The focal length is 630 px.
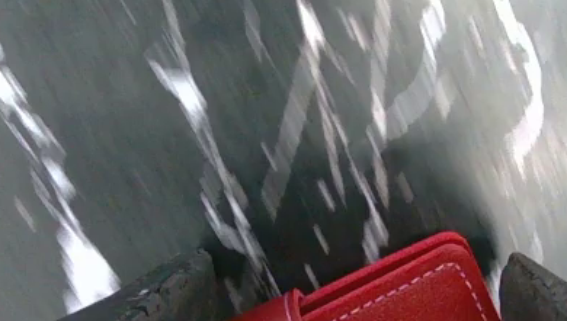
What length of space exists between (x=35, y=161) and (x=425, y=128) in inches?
3.45

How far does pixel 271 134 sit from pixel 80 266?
56 mm

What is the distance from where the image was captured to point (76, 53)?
14.1cm

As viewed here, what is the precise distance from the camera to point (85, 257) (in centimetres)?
15.4

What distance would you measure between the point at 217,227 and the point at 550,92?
8.3cm

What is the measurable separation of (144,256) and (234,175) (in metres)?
0.03

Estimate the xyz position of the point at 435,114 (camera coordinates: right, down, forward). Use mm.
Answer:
(35, -11, 140)

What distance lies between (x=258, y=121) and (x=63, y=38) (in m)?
0.04

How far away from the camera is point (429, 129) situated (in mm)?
142

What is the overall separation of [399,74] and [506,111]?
0.03 metres

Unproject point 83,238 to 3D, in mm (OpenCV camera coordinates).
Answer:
(-46, 18, 153)

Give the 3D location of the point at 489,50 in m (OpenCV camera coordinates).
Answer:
(0.046, -0.025, 0.136)

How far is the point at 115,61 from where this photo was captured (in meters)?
0.14

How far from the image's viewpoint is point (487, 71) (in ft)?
0.45

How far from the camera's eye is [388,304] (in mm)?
138

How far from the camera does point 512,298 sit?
0.428 ft

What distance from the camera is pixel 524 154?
0.14 meters

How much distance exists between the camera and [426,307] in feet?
0.45

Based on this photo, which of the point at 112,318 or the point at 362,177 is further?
the point at 362,177
